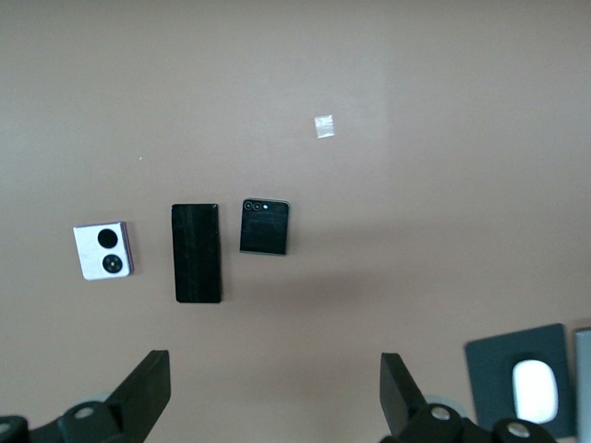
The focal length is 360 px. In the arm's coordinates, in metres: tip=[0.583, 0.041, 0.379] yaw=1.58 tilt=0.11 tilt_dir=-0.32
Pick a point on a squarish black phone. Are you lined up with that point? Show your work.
Squarish black phone: at (263, 233)
Where the gripper would land: (300, 218)
Error right in the image ≈ -0.056 m
Error up in the image ≈ -0.021 m
Image right, in the arm's axes = (cos(yaw), sin(yaw)) = (cos(1.58), sin(1.58)) = (-0.009, 1.000)
Image up, in the arm's axes = (-sin(yaw), cos(yaw)) = (-1.000, -0.009)
Move = error right · image right + error up · image up = -0.056 · (-0.009, 1.000) + (-0.021) · (-1.000, -0.009) = (0.022, -0.056) m
Goal = tip + move = (0.583, 0.041) + (0.022, -0.056) = (0.605, -0.015) m
Length of the move = √(0.022² + (-0.056)²) = 0.060 m
Lined up (within 0.02 m)? 0.060 ≥ 0.02, so no
